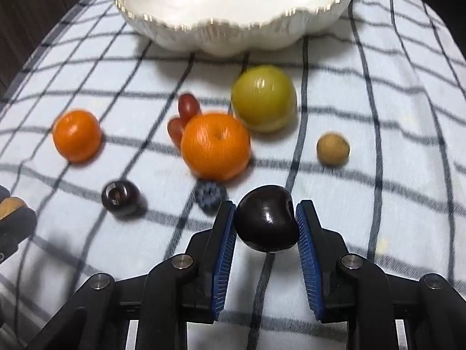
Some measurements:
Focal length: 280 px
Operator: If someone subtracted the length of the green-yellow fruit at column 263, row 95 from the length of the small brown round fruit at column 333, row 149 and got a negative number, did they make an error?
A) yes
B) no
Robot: B
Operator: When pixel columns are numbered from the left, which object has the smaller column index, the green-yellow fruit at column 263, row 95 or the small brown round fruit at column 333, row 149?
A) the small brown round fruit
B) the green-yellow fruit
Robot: B
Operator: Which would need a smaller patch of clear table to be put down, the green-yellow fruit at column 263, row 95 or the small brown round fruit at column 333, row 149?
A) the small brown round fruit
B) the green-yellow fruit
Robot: A
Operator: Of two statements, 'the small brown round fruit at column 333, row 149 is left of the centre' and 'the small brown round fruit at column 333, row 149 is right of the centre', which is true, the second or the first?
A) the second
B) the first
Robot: A
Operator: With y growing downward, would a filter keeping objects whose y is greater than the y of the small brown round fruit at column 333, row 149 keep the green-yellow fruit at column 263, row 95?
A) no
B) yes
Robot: A
